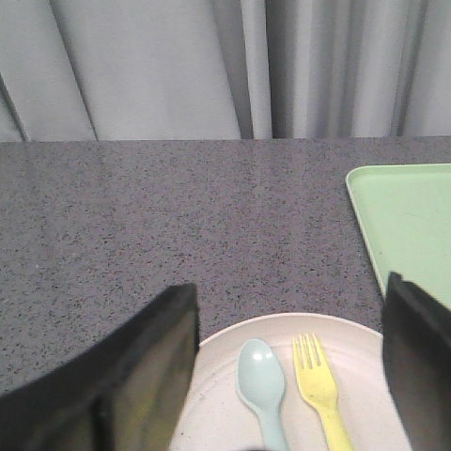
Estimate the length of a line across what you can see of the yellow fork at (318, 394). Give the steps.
True size ≈ 2.4 cm
Edge pixels: (303, 399), (337, 389)
Size in pixels = √((337 − 303)² + (399 − 389)²) = 35 px
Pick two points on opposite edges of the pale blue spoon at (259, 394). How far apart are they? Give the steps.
True size ≈ 3.1 cm
Edge pixels: (239, 396), (284, 393)
Size in pixels = √((284 − 239)² + (396 − 393)²) = 45 px
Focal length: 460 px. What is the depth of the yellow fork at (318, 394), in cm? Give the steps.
Distance = focal length × true size ÷ size in pixels = 460 × 2.4 ÷ 35 = 31.5 cm
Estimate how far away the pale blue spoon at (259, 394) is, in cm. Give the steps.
Distance = focal length × true size ÷ size in pixels = 460 × 3.1 ÷ 45 = 31.7 cm
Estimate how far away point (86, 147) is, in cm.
60.9
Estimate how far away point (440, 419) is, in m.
0.085
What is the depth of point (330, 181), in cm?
55.0
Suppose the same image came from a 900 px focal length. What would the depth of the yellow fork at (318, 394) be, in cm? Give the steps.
Distance = focal length × true size ÷ size in pixels = 900 × 2.4 ÷ 35 = 61.7 cm
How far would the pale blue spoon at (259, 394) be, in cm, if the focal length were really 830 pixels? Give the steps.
Distance = focal length × true size ÷ size in pixels = 830 × 3.1 ÷ 45 = 57.2 cm
